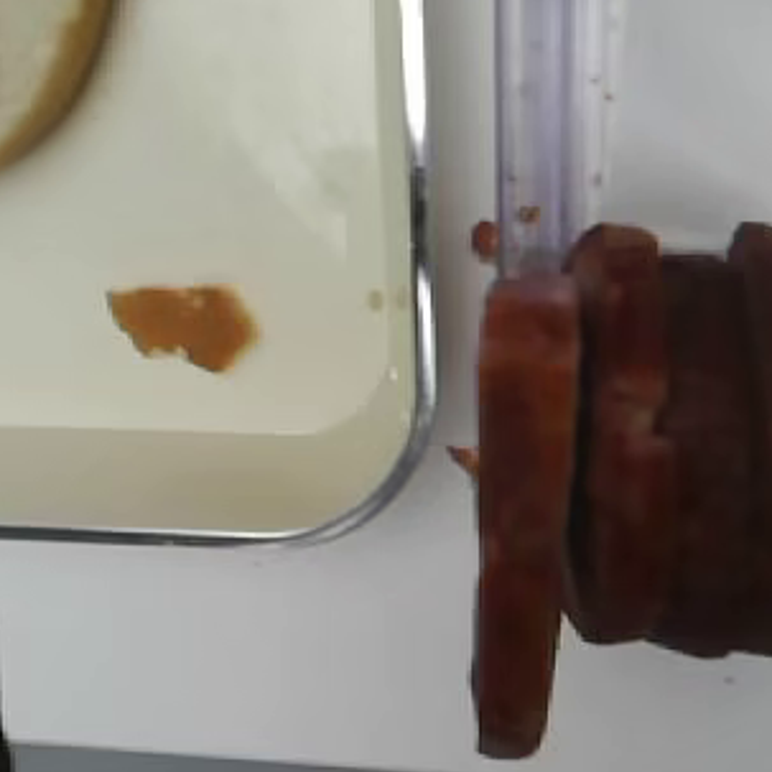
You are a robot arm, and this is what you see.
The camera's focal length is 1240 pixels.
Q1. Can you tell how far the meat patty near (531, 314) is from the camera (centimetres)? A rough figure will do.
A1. 15 centimetres.

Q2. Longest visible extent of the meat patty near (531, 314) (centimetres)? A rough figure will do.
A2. 6 centimetres.

